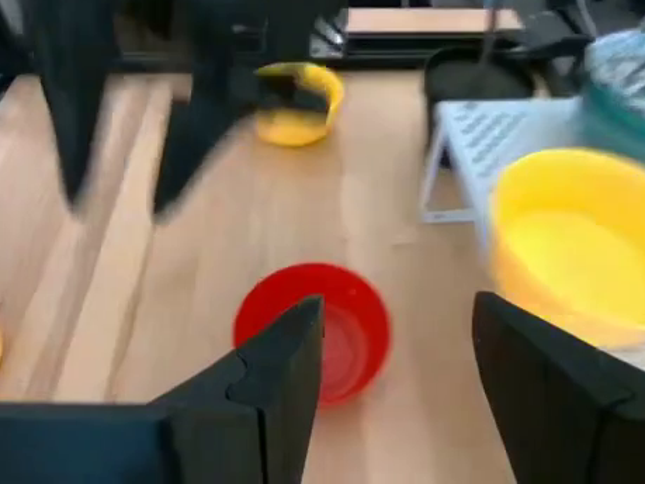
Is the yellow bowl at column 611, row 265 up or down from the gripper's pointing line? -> down
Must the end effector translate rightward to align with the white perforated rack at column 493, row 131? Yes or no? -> yes
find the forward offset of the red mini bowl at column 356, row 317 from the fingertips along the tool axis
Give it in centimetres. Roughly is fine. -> around 24 cm
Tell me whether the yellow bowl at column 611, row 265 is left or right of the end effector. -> right
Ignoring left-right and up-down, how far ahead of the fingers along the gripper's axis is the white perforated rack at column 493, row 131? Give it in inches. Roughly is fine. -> around 10 in
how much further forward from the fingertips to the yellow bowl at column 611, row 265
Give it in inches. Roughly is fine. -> around 6 in
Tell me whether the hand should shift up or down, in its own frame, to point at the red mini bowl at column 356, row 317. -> down
